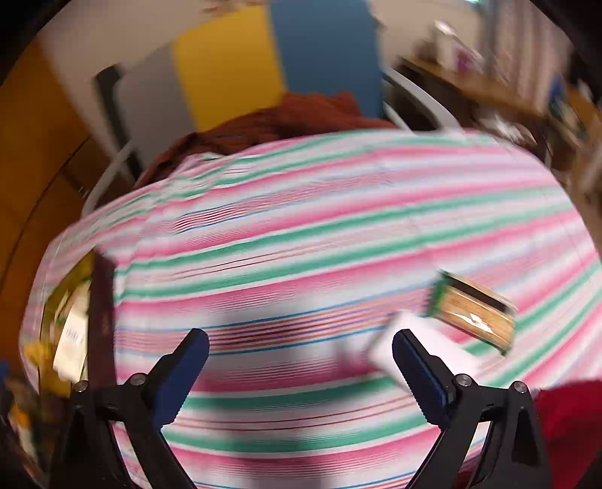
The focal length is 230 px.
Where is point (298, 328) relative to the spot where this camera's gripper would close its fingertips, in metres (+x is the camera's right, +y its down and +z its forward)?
(-0.002, 0.026, 0.089)

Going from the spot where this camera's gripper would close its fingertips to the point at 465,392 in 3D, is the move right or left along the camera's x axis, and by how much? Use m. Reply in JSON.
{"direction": "right", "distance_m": 0.055}

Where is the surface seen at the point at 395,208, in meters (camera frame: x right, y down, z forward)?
(0.120, -0.069, 0.268)

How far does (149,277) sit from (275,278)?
18.9cm

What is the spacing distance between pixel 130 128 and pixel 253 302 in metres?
1.101

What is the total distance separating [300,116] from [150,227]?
1.113 ft

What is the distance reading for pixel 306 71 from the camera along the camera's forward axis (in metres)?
0.612

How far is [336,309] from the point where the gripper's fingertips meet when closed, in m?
0.099

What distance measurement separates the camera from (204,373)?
0.207 metres

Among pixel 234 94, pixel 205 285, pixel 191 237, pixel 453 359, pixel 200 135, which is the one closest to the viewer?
pixel 453 359

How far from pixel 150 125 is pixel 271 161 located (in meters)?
0.838

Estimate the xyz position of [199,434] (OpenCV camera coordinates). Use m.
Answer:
(-0.101, 0.173, 0.171)

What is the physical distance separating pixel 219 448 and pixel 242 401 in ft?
0.198

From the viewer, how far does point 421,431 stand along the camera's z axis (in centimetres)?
14.4

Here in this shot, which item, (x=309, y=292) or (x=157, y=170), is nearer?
(x=309, y=292)

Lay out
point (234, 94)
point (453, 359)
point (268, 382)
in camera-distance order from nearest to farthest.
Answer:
1. point (453, 359)
2. point (268, 382)
3. point (234, 94)

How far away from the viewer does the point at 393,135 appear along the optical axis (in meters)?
0.332

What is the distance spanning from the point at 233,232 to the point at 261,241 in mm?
45

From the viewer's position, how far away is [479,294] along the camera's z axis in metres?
0.177

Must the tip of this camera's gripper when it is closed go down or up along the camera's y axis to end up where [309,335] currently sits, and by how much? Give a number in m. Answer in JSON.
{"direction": "down", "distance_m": 0.032}

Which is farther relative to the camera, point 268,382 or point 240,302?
point 240,302

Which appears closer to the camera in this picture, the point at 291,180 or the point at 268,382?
the point at 268,382

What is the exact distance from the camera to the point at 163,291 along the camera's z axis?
10.46 inches

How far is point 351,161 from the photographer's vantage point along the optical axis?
12.64 inches

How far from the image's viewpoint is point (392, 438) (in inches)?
5.80

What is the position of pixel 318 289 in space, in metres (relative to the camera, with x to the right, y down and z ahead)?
(0.019, 0.026, 0.235)

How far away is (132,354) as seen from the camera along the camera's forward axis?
0.725 feet
